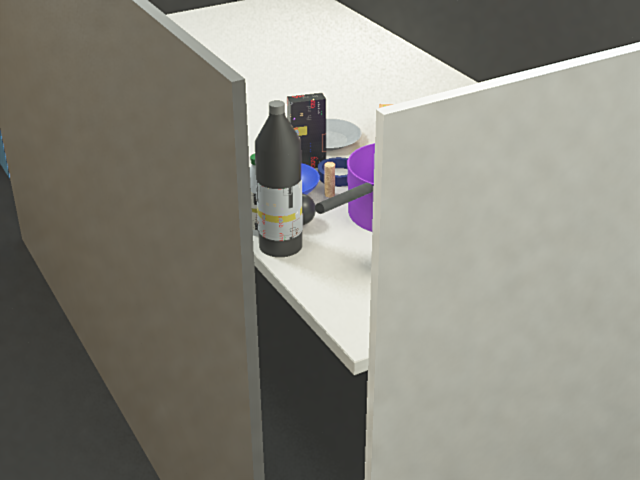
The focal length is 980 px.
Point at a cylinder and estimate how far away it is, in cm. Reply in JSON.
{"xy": [329, 179], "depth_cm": 210.1}
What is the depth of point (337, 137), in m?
2.359
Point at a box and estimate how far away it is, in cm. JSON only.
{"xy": [309, 125], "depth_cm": 217.5}
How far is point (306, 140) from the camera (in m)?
2.193
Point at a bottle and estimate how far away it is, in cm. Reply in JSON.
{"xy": [278, 185], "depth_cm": 184.2}
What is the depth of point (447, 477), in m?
1.824
